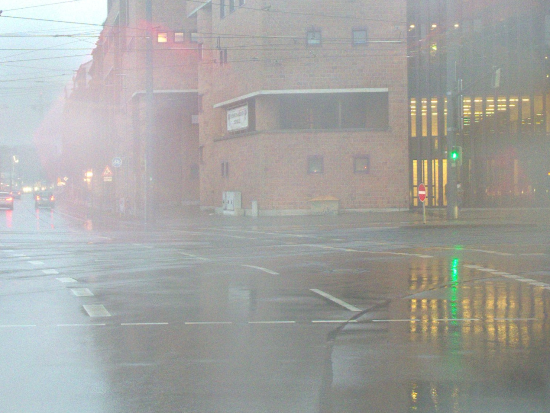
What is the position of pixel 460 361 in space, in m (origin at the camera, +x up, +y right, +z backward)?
(-1.32, 1.59, -10.93)

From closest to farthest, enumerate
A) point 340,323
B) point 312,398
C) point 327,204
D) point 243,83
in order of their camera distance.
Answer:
point 312,398
point 340,323
point 327,204
point 243,83

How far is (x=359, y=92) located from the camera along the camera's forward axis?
218ft

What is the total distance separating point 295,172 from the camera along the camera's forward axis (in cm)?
6675

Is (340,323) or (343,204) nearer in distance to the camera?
(340,323)

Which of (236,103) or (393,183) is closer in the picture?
(393,183)

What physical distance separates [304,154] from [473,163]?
11.2 meters

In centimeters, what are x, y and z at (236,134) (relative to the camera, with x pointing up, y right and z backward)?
(427, -234, -7675)

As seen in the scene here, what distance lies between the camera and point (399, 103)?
68.1 metres

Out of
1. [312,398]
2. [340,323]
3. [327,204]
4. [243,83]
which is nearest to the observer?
[312,398]

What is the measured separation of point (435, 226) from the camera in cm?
4184

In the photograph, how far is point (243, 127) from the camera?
73.8 m

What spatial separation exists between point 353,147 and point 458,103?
9.46 metres

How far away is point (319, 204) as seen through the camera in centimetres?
6677

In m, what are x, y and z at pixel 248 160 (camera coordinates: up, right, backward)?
(2.59, -1.53, -72.44)

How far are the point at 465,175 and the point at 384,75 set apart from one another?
9.99 metres

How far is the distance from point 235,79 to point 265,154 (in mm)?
8510

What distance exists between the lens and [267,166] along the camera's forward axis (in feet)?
222

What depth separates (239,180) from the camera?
74912mm

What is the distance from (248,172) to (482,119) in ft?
47.5

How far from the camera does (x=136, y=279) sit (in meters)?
79.1

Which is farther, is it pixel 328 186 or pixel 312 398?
pixel 328 186

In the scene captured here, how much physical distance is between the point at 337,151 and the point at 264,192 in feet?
16.2
